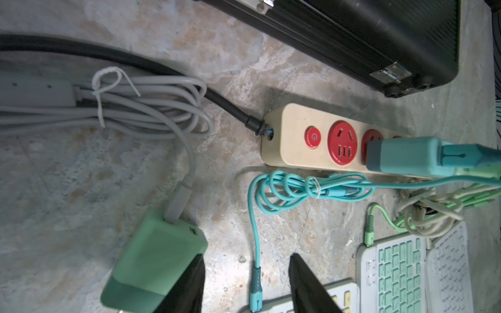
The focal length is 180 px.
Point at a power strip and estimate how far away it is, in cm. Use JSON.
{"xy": [315, 139], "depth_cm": 14.3}
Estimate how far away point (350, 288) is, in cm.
19.5
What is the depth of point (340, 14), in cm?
12.6
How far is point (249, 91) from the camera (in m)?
0.151
